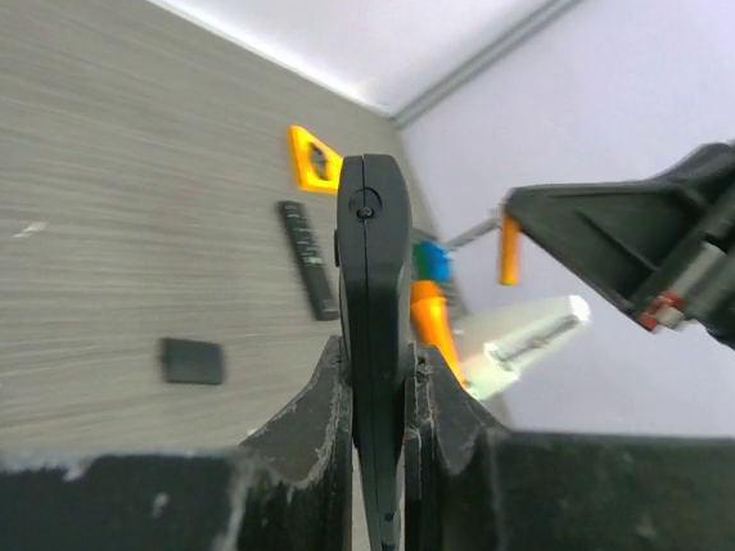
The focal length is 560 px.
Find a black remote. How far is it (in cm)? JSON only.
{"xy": [292, 208], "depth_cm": 66.3}
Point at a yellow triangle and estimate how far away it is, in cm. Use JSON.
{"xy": [318, 162], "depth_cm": 74.1}
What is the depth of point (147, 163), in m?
0.531
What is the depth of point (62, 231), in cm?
43.2
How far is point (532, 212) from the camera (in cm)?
27.7
